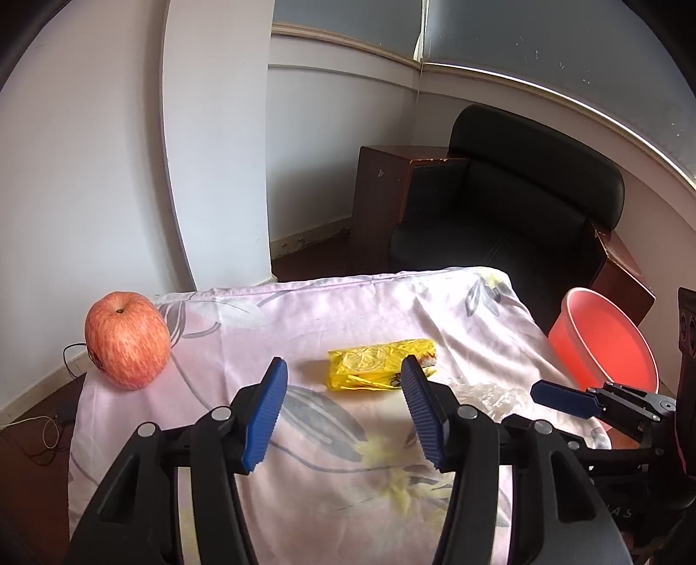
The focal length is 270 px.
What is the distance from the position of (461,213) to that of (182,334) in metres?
0.937

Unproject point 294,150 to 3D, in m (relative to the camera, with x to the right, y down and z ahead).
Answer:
(-0.205, -0.579, 0.950)

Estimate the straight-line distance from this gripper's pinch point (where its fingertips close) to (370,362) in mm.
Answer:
81

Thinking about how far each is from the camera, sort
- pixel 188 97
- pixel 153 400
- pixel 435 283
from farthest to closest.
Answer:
pixel 188 97
pixel 435 283
pixel 153 400

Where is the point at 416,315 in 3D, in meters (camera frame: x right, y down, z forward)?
(0.075, 0.022, 0.279)

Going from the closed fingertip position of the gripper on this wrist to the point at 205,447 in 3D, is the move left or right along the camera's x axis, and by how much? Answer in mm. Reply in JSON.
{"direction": "left", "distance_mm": 40}

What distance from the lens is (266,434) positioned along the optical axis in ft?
0.273

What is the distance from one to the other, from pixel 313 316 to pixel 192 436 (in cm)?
20.1

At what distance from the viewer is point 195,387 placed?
0.191 meters

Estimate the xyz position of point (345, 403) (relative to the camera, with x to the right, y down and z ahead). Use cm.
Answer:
(0.0, 8.6, 20.0)

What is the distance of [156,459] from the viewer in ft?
0.170

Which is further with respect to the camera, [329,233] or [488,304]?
[329,233]

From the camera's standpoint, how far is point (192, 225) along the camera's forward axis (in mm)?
621

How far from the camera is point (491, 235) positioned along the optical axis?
765 mm

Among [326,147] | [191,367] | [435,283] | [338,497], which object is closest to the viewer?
[338,497]

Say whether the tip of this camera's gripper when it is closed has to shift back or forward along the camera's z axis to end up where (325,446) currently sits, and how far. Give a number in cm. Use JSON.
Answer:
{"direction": "forward", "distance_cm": 4.1}

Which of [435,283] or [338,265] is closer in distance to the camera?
[435,283]

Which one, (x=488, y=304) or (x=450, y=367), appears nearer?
(x=450, y=367)

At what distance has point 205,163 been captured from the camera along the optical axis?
0.544 meters

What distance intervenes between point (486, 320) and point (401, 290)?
0.107 m

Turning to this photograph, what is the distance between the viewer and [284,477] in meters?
0.149

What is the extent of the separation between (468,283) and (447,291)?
0.123 feet

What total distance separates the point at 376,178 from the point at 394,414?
0.690m

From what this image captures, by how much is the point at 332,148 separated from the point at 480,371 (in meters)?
1.122

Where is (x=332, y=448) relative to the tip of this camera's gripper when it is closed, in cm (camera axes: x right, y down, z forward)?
(-0.9, 7.6, 4.1)

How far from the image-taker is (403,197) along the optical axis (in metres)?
0.701

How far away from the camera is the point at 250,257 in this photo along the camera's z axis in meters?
0.821
